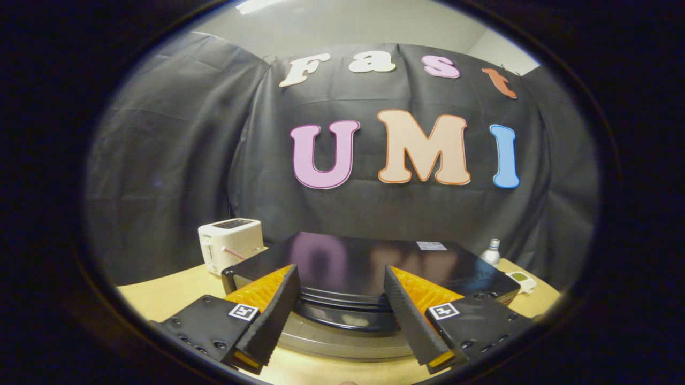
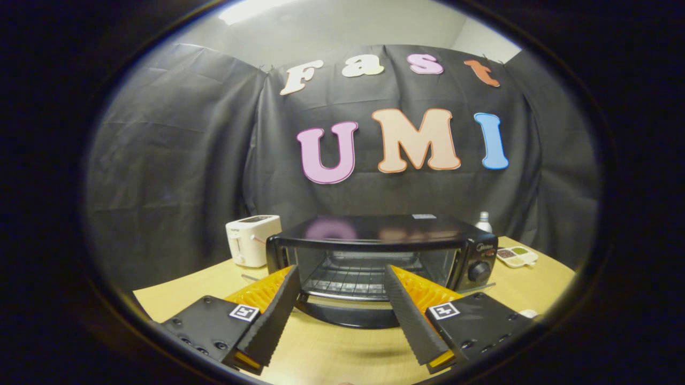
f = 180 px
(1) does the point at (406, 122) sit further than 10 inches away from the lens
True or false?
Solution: True
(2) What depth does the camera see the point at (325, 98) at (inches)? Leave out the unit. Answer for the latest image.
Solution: 28.0
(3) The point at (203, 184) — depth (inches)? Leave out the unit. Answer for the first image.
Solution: 23.1
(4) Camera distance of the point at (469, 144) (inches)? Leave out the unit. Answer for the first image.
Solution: 19.3
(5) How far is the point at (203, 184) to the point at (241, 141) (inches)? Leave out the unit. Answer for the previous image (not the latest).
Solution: 12.2
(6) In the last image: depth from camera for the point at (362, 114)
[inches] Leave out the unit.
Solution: 26.0
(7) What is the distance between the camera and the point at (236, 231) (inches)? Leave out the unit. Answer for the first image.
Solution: 15.5
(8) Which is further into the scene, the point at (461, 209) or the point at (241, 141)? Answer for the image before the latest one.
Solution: point at (241, 141)
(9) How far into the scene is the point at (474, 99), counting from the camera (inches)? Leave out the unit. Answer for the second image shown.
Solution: 19.9
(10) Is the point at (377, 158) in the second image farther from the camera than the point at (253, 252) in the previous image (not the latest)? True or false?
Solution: True
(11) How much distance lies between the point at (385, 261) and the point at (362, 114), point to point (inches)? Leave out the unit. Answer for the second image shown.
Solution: 25.4
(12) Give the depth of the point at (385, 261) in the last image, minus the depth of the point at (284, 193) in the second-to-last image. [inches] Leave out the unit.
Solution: -10.8
